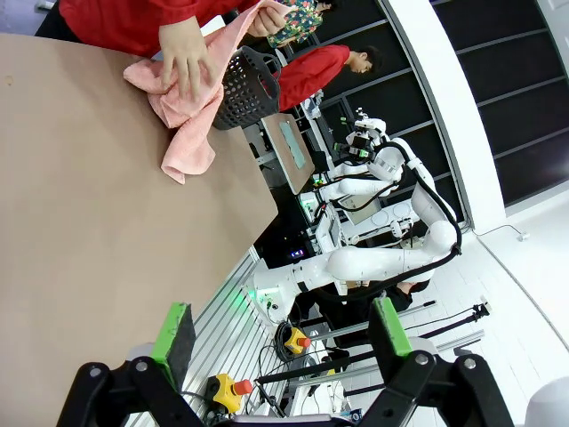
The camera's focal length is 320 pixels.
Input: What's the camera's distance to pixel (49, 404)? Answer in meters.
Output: 0.255 m
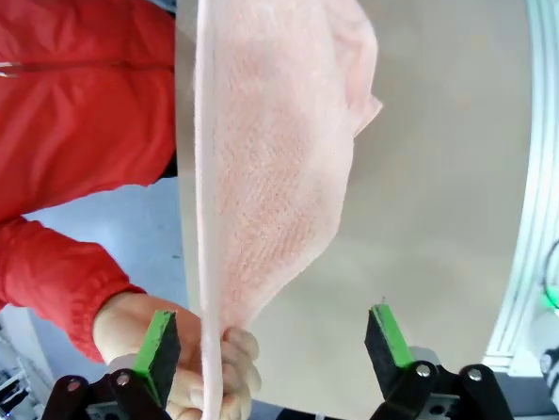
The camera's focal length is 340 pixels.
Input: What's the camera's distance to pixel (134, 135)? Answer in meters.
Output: 0.532 m
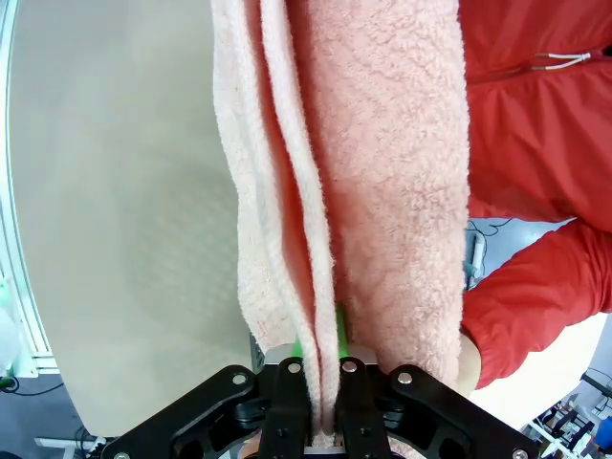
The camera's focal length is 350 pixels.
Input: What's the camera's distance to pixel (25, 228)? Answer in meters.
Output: 0.403 m
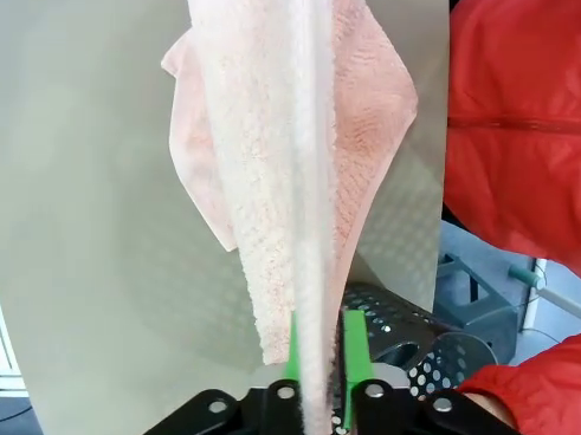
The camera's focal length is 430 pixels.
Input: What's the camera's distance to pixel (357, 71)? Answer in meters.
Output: 0.442 m
